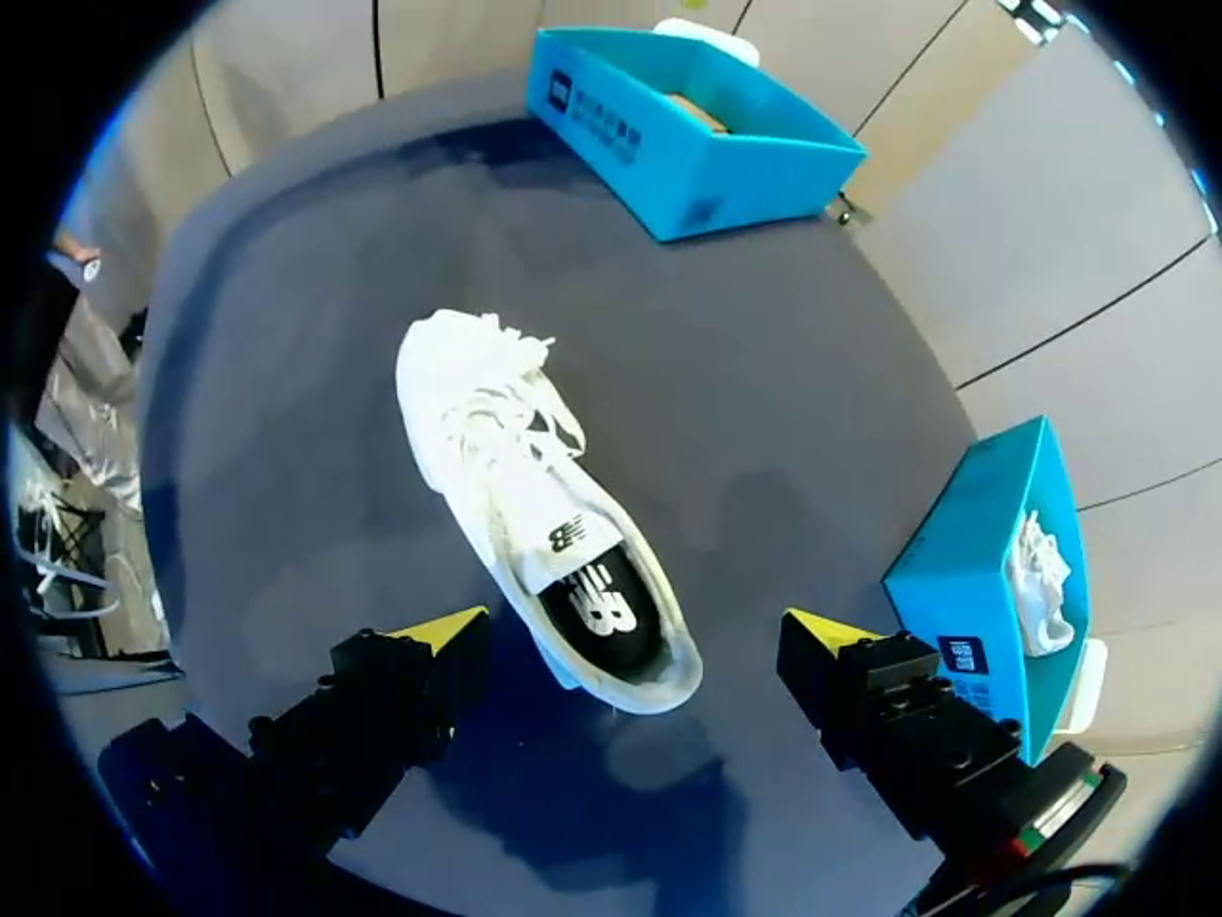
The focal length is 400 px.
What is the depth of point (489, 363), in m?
0.221
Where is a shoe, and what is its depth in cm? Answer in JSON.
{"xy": [514, 490], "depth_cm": 19.0}
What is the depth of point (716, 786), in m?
0.254
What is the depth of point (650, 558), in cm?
21.1
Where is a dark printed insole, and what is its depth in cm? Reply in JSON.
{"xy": [594, 604], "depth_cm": 23.6}
